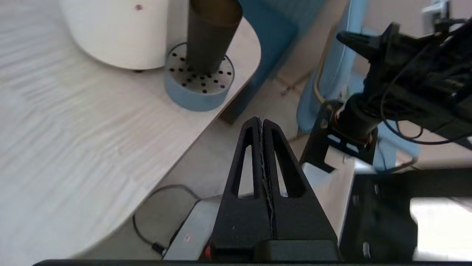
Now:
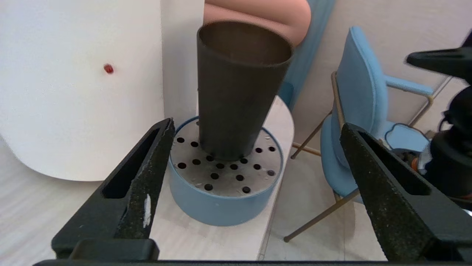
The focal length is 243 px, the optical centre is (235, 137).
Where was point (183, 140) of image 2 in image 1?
[175, 55]
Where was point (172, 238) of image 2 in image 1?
[160, 108]
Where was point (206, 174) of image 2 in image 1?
[185, 78]
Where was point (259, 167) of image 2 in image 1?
[216, 81]
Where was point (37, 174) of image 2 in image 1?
[86, 55]
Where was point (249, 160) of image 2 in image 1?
[212, 76]
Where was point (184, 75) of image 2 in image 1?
[182, 13]
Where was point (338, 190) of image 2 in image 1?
[301, 126]
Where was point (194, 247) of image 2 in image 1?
[171, 115]
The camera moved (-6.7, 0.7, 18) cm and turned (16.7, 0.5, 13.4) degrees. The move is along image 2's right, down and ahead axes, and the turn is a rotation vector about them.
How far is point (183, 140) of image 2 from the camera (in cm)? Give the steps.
Same point in image 1: (175, 55)
Lens distortion: small
Without the rotation = (175, 55) rotated by (-16.7, -0.5, -13.4) degrees = (167, 143)
Parallax in x = 167 - 183 = -16 px
Pixels from centre = 167 - 235 = -68 px
Depth = (focal length * move right - pixels from centre * move ahead) / parallax = (243 * (-6.7) - (-68) * 18) / (-16) = (-1628.1 - (-1224)) / (-16) = -404.1 / (-16) = 25.3 cm
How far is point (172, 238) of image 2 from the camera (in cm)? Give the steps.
Same point in image 1: (160, 108)
Lens distortion: small
Without the rotation = (160, 108) rotated by (-16.7, -0.5, -13.4) degrees = (160, 198)
Parallax in y = 198 - 238 = -40 px
Pixels from centre = 198 - 137 = 61 px
Depth = (focal length * move down - pixels from centre * move ahead) / parallax = (243 * 0.7 - 61 * 18) / (-40) = (170.1 - 1098) / (-40) = -927.9 / (-40) = 23.2 cm
